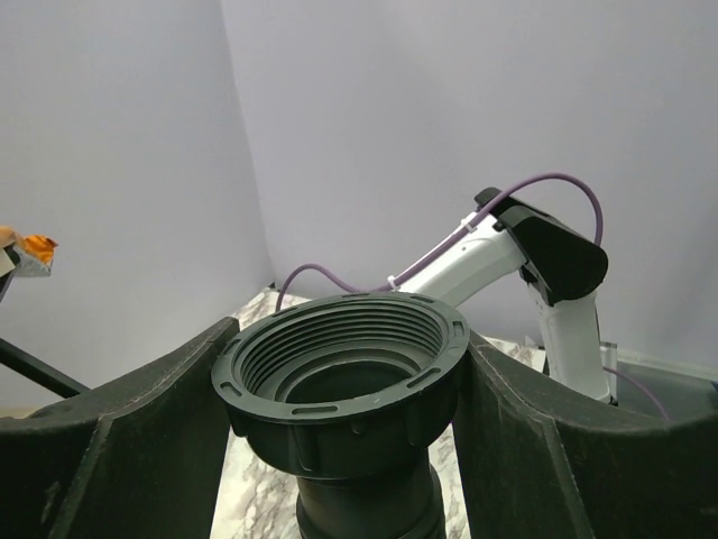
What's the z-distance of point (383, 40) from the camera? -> 77.9 centimeters
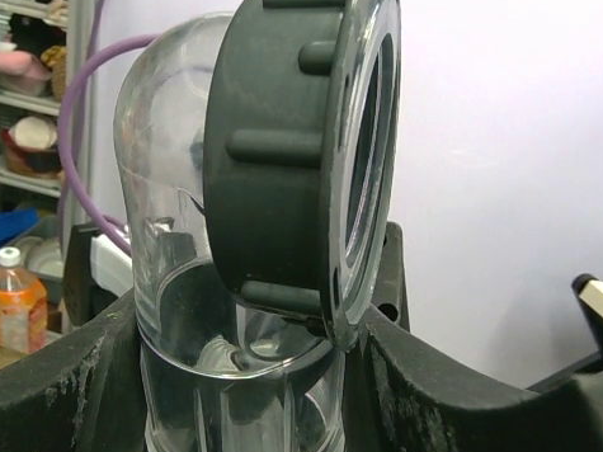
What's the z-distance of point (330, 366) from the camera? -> 10.5 centimeters
